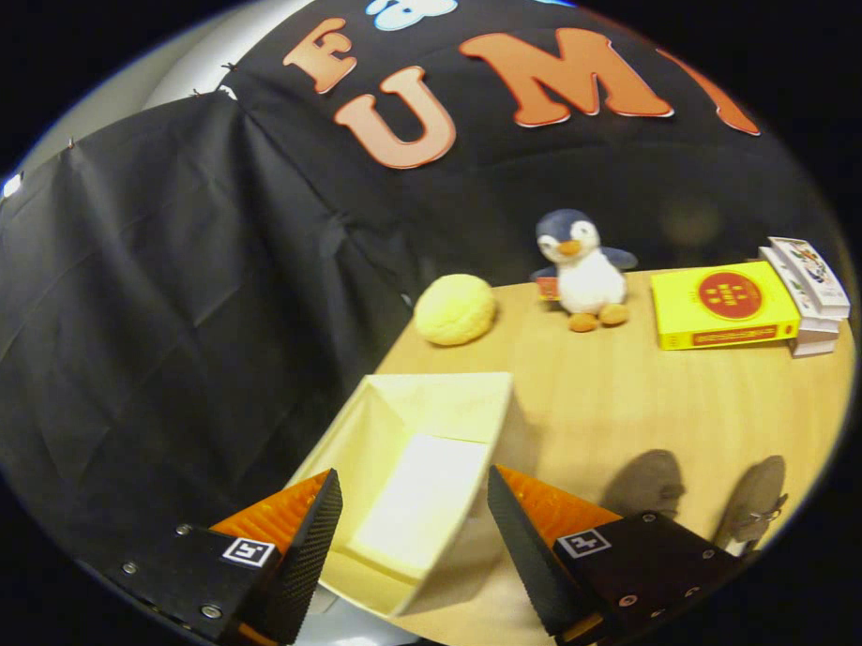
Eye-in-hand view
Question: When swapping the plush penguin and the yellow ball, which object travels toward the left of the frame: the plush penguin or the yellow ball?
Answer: the plush penguin

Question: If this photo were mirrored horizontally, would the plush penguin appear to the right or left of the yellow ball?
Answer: left

